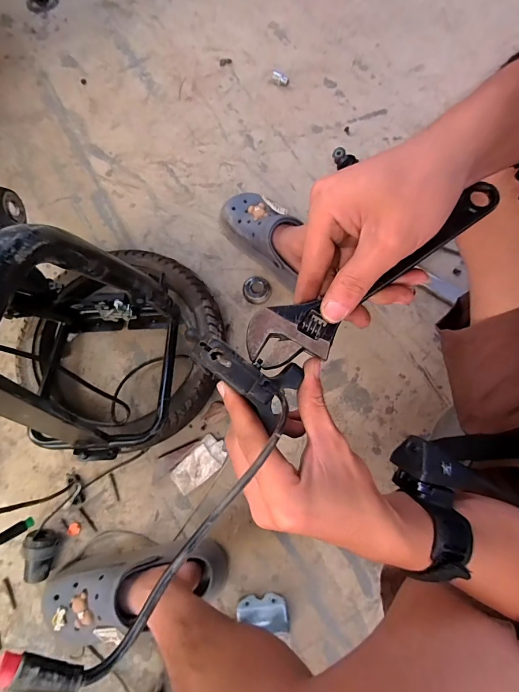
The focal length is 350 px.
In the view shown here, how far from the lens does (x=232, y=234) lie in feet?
2.292

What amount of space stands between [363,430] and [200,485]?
29.7 centimetres

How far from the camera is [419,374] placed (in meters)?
0.635

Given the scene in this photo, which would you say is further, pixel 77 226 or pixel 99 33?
pixel 99 33

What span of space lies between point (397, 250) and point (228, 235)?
1.804ft

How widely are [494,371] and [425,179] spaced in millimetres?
283

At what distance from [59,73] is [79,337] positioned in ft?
2.275

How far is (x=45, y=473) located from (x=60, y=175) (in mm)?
628

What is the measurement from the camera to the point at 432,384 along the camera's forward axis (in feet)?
2.058

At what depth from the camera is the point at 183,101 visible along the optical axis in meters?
0.829

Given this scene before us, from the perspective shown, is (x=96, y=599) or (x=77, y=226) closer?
(x=96, y=599)

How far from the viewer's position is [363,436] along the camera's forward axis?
0.605 meters

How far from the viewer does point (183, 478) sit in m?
0.600

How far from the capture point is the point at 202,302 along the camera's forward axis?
24.32 inches

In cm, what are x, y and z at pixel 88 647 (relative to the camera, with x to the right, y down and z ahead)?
(-25.5, 44.8, 51.2)

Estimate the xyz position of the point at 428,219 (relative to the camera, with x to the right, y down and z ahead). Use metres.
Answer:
(0.096, -0.072, 0.201)

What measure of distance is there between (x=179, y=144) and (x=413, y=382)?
0.705m

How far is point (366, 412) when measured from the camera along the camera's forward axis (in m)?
0.617

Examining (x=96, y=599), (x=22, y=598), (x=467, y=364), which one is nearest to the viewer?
(x=467, y=364)

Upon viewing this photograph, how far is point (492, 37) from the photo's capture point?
805mm

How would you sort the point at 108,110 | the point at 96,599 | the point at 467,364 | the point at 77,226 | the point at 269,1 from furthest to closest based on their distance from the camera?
the point at 269,1
the point at 108,110
the point at 77,226
the point at 96,599
the point at 467,364

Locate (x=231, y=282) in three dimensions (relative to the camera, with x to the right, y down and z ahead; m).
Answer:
(-0.056, -0.125, 0.692)

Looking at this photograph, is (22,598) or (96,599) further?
(22,598)
